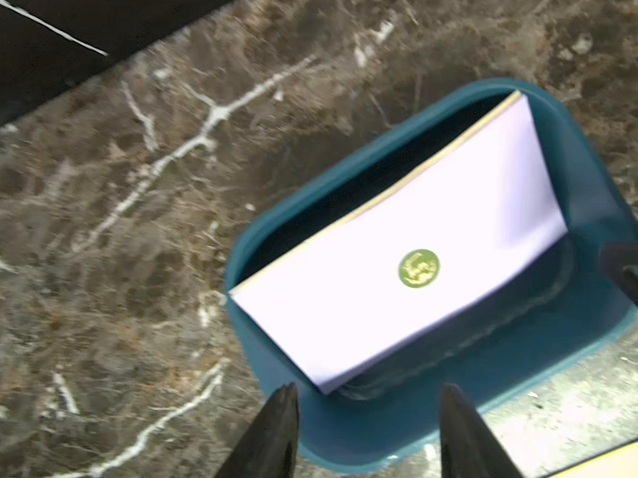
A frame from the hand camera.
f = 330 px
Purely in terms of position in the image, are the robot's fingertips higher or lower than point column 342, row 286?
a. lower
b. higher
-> a
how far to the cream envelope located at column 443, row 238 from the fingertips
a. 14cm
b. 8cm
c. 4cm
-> a
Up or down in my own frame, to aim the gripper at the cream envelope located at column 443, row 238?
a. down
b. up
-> a
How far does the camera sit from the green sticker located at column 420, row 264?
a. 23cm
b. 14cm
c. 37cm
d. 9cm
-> a
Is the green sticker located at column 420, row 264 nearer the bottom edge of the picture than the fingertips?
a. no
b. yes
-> a
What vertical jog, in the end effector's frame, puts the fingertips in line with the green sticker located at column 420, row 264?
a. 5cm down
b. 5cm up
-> a
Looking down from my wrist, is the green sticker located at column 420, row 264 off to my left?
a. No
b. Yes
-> a
